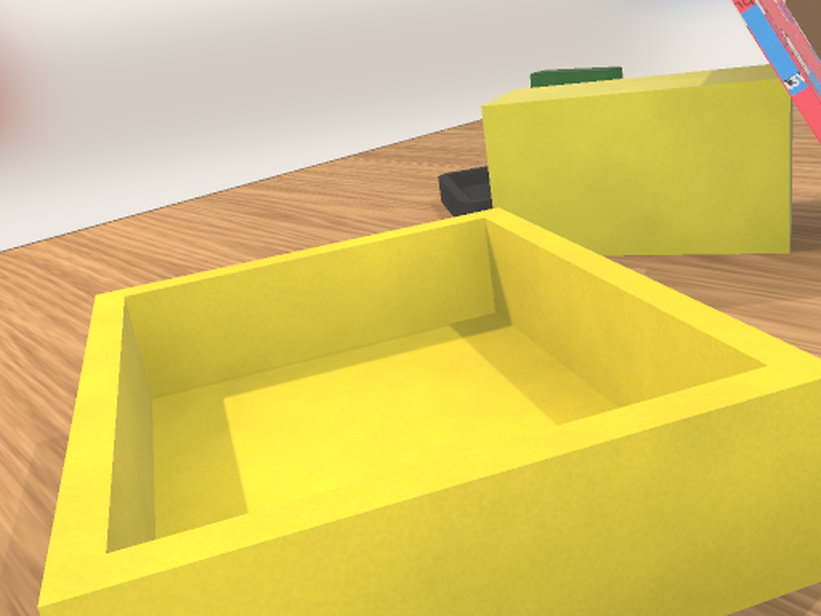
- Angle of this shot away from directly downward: 70 degrees
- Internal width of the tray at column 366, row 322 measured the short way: 10.3 cm
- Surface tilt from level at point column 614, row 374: 90 degrees
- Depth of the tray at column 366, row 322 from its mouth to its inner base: 3.0 cm
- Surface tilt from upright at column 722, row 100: 0 degrees
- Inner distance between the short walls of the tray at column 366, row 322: 12.5 cm
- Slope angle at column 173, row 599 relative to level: 90 degrees
